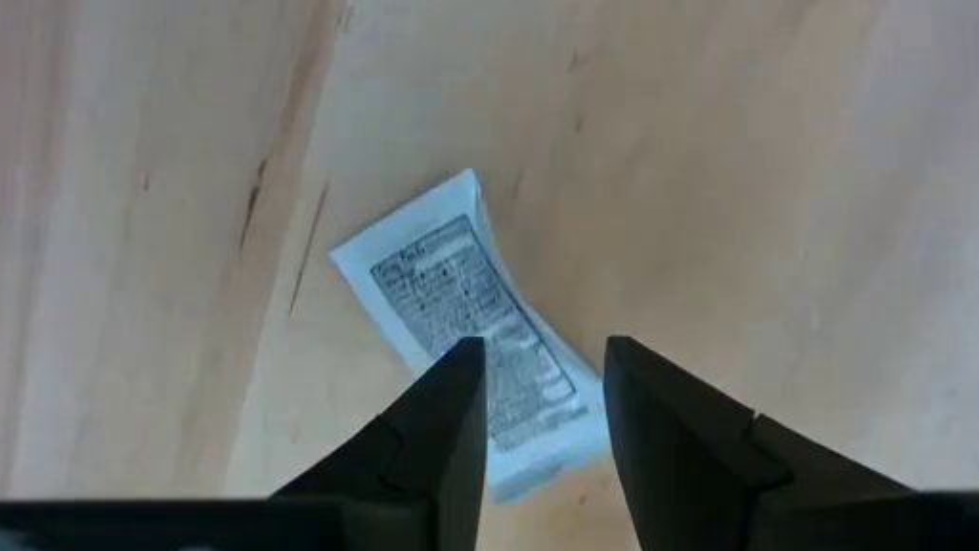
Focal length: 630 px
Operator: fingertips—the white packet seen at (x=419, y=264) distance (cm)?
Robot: 3.4 cm
